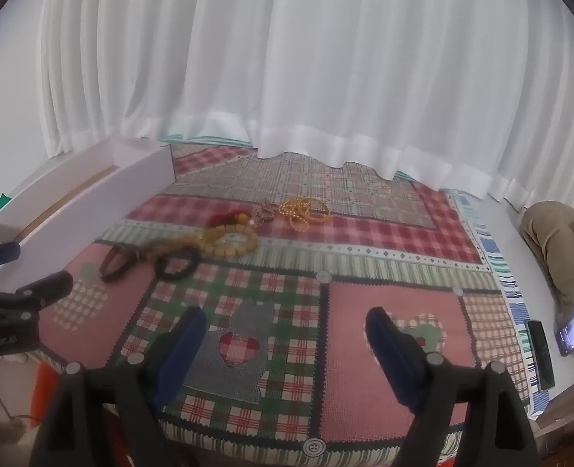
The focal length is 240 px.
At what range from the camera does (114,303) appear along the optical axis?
278mm

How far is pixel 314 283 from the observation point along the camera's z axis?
1.129 ft

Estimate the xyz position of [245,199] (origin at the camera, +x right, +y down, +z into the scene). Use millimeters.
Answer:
(-85, -70, 493)

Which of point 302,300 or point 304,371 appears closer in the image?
point 304,371

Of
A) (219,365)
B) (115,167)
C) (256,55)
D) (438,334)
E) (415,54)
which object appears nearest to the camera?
(219,365)

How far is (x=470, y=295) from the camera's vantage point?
338 millimetres

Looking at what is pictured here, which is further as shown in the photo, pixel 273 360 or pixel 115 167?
pixel 115 167

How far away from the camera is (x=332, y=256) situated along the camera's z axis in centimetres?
38.7

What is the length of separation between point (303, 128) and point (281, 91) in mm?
127

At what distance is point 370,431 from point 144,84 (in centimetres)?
101.2

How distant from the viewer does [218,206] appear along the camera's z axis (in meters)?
0.47

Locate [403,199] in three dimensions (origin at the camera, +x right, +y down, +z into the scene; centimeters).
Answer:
(28.7, -8.4, 54.8)

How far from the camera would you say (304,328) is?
28.9 cm

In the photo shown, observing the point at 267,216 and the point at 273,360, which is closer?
the point at 273,360

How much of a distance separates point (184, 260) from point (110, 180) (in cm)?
22.4

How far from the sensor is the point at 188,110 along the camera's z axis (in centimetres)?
65.8

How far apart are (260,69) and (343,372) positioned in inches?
27.43

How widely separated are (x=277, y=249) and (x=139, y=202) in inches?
12.74

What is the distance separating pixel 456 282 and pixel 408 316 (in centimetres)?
14.9

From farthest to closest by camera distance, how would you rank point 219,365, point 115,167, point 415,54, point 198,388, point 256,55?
point 115,167, point 256,55, point 415,54, point 219,365, point 198,388

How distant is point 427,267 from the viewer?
0.38m

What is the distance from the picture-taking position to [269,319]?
0.29 m

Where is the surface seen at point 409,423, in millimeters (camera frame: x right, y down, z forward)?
(143, 217, 189)
